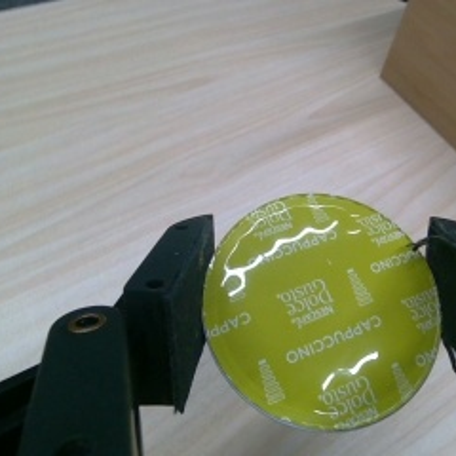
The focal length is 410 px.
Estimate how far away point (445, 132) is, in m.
0.244
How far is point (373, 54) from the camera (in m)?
0.286
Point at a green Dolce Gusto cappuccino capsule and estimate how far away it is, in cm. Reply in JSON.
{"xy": [322, 318], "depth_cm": 8.3}
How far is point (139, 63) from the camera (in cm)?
25.2
